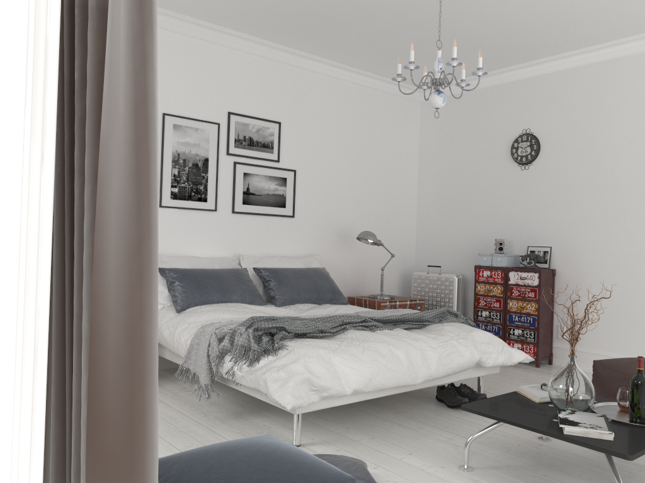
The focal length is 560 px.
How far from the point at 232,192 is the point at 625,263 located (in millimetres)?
3614

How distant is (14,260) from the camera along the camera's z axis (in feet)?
1.76

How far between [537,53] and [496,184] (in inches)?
53.9

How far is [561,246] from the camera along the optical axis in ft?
17.8

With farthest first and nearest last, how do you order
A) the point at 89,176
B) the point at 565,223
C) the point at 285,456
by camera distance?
the point at 565,223
the point at 285,456
the point at 89,176

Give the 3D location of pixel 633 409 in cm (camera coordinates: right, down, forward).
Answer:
(147, 79, 263)

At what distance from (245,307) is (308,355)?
151 centimetres

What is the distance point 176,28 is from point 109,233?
15.2 ft

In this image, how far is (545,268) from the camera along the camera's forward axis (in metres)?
5.52

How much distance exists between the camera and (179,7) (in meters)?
4.65

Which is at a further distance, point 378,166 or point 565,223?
point 378,166

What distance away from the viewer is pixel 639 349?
16.0 ft

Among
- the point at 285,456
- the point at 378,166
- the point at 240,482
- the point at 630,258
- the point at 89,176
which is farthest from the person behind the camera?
the point at 378,166

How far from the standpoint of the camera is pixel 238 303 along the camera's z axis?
4477 mm

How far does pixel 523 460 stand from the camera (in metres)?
2.93

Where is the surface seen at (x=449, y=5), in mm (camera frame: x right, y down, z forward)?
(1007, -1871, 4431)

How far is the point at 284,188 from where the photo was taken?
560 centimetres

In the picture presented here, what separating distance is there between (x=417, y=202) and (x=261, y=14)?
3.08 metres

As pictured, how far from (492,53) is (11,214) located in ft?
18.5

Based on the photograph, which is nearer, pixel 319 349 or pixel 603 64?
pixel 319 349

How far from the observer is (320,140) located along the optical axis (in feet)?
19.3

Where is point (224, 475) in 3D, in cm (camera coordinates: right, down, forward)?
(-29, 69, 165)

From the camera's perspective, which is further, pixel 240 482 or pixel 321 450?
pixel 321 450
